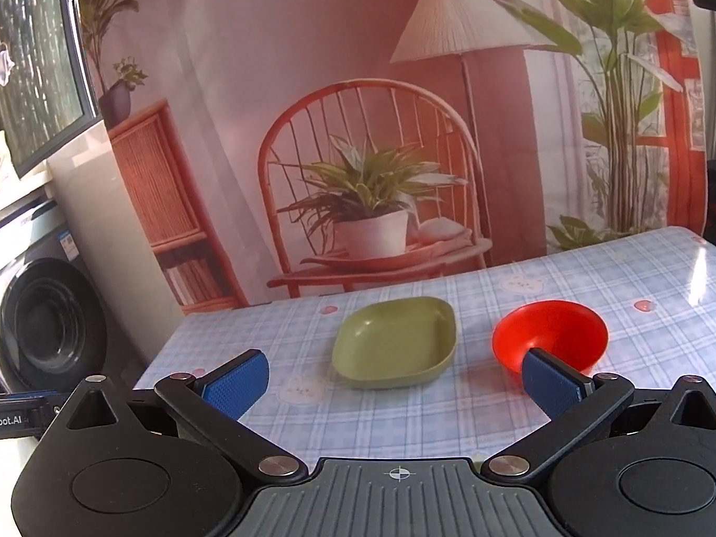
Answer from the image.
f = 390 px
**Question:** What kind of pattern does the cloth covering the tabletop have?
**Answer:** A plaid pattern.

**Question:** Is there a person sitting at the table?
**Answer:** No, there is not.

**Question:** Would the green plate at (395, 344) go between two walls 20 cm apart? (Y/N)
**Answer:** Y

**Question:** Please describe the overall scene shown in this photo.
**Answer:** A robotic gripper with blue pads faces a table covered with a light checked cloth, on which a green dish and a red bowl are placed. Behind the table hangs a printed backdrop depicting a chair with a potted plant, a lamp and shelving. A front-loading washing machine is partly visible on the left.

